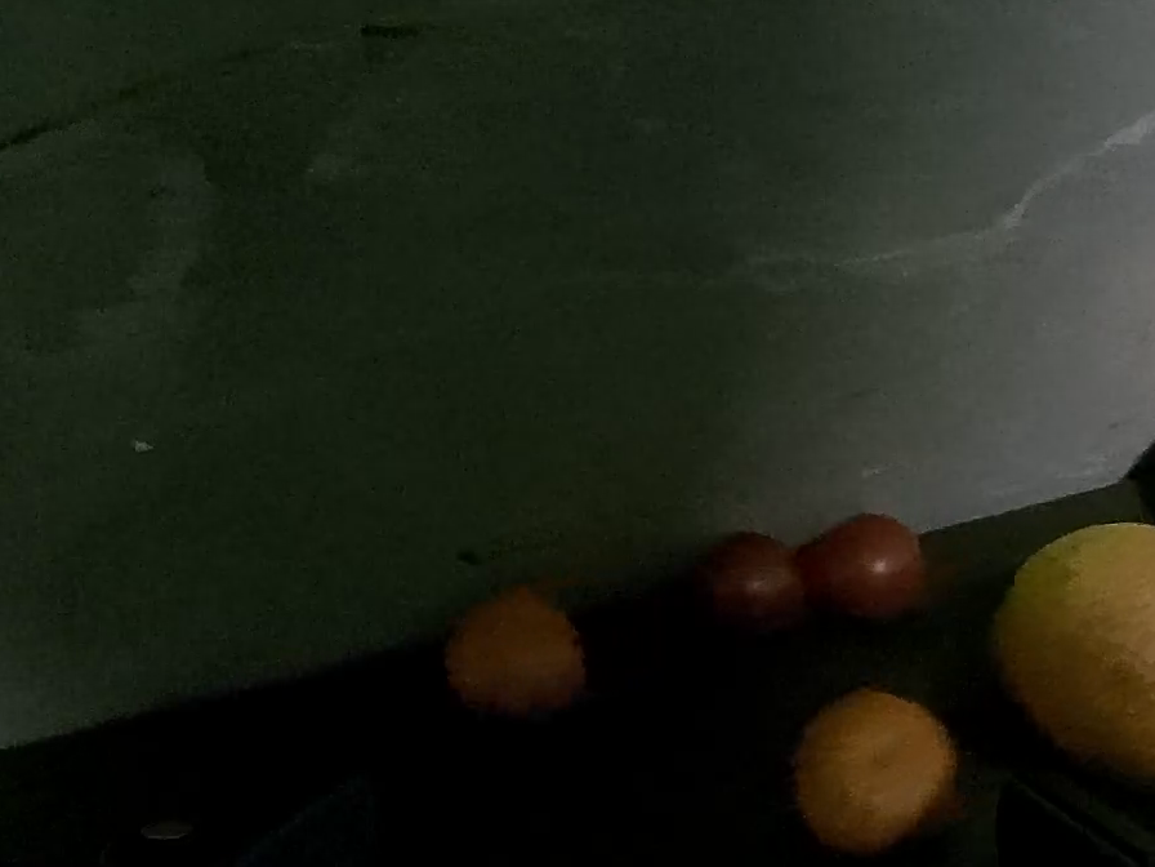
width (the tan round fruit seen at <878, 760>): 2.8 centimeters
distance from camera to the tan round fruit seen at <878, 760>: 15.8 centimeters
